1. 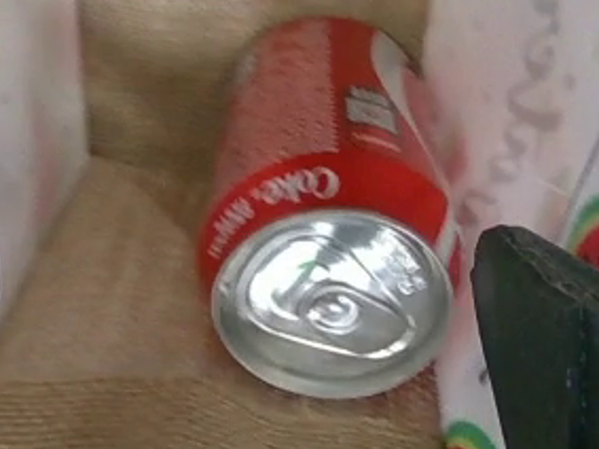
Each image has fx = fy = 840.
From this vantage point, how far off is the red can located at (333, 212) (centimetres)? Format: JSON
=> {"estimate_cm": 18.1}
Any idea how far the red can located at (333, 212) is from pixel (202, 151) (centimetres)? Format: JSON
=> {"estimate_cm": 12.6}
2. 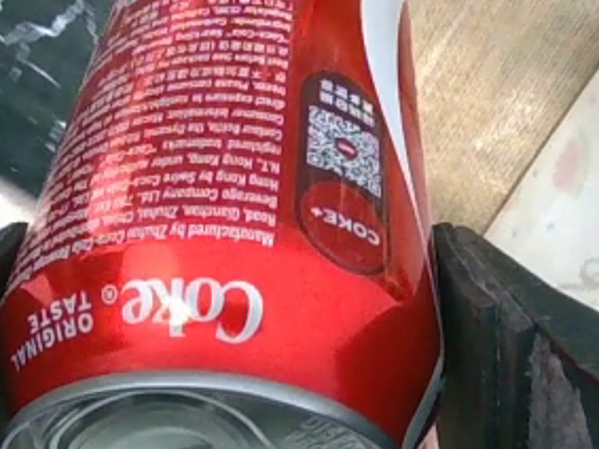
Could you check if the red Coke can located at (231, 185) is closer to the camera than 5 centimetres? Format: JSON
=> {"estimate": false}
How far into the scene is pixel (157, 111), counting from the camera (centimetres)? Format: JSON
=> {"estimate_cm": 12.2}
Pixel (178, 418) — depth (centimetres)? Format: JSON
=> {"estimate_cm": 10.9}
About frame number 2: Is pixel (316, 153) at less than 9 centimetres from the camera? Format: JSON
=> {"estimate": false}
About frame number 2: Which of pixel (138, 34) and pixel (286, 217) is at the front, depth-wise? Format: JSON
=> {"estimate": "pixel (286, 217)"}
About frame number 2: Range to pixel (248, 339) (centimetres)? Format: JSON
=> {"estimate_cm": 10.1}
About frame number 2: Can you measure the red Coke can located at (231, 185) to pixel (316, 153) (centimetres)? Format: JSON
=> {"estimate_cm": 1.5}
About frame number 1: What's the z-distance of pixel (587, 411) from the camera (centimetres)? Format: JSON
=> {"estimate_cm": 10.3}
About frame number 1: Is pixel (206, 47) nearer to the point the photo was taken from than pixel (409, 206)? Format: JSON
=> {"estimate": false}
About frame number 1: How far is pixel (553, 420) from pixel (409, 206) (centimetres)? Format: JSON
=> {"estimate_cm": 7.8}
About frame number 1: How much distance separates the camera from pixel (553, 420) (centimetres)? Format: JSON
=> {"estimate_cm": 11.5}
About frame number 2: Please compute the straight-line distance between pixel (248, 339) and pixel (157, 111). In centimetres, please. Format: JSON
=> {"estimate_cm": 4.0}
